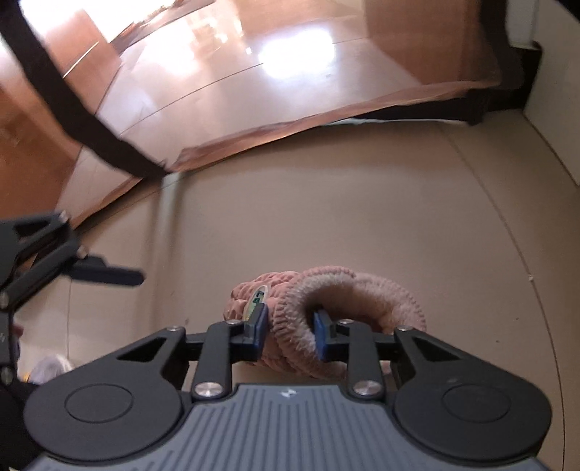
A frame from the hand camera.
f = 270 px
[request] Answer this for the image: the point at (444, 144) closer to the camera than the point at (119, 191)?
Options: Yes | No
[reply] Yes
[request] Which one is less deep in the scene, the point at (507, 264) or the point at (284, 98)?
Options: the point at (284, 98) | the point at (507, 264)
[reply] the point at (507, 264)
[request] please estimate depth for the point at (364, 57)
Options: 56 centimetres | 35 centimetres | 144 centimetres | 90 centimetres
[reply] 35 centimetres
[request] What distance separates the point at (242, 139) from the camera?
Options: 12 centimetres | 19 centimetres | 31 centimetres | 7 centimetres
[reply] 31 centimetres
